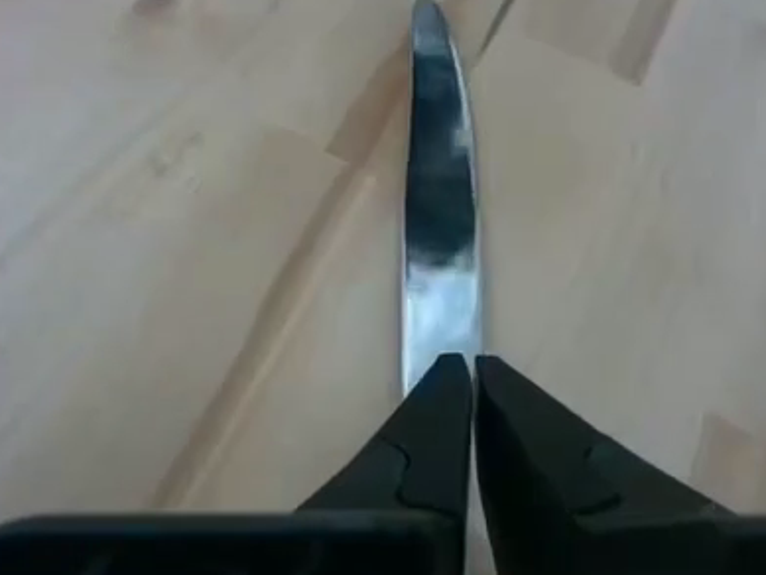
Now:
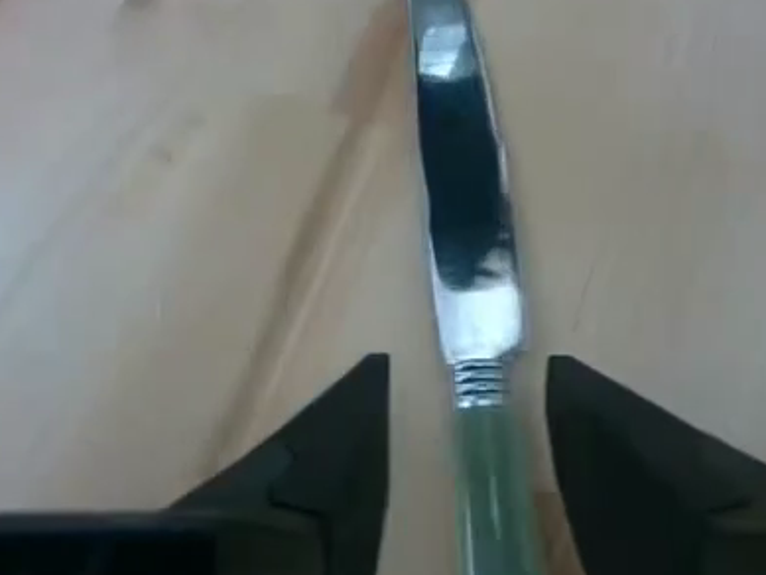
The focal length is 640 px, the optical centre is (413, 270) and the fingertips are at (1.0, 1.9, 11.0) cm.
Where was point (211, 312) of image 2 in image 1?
[191, 328]
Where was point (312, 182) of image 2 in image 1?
[302, 216]
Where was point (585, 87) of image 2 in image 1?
[560, 174]
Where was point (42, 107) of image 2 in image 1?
[35, 97]
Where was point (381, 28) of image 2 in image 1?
[383, 81]
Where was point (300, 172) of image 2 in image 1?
[292, 204]
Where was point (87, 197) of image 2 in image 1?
[76, 195]
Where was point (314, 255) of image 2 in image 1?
[296, 286]
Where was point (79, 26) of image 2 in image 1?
[84, 20]
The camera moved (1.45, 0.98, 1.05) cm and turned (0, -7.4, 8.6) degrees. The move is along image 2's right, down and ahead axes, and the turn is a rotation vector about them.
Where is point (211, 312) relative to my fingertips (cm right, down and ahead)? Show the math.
Same point in image 1: (191, 328)
Lens distortion: small
Without the rotation = (191, 328) rotated by (0, 7.4, -8.6) degrees = (290, 351)
Shift in x = 290 − 211 = 79 px
Pixels from centre = 290 − 413 = -123 px
Depth = (focal length × move right − pixels from centre × move ahead) ÷ shift = (640 × 1.45 − (-123) × 1.05) ÷ 79 = (928 − (-129.15)) ÷ 79 = 1057.15 ÷ 79 = 13.4 cm
Right of the camera = (x − centre x) × depth ÷ focal length = (211 − 413) × 13.4 ÷ 640 = -4.2 cm
Down from the camera = (y − centre y) × depth ÷ focal length = (312 − 270) × 13.4 ÷ 640 = 0.9 cm
From the fingertips = (right, down, depth) − fingertips = (-4.2, 0.9, 13.4) − (1.0, 1.9, 11.0) = (-5.2, -1.0, 2.4) cm
Would closing now pinch that exact spot? no
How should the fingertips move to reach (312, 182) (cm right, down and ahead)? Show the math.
Same point in image 1: (302, 216)
Lens distortion: small
Without the rotation = (302, 216) rotated by (0, 7.4, -8.6) degrees = (379, 228)
Shift in x = 379 − 312 = 67 px
Pixels from centre = 379 − 413 = -34 px
Depth = (focal length × move right − pixels from centre × move ahead) ÷ shift = (640 × 1.45 − (-34) × 1.05) ÷ 67 = (928 − (-35.7)) ÷ 67 = 963.7 ÷ 67 = 14.4 cm
Right of the camera = (x − centre x) × depth ÷ focal length = (312 − 413) × 14.4 ÷ 640 = -2.3 cm
Down from the camera = (y − centre y) × depth ÷ focal length = (182 − 270) × 14.4 ÷ 640 = -2.0 cm
From the fingertips = (right, down, depth) − fingertips = (-2.3, -2.0, 14.4) − (1.0, 1.9, 11.0) = (-3.3, -3.9, 3.4) cm
Would closing now pinch that exact spot? no
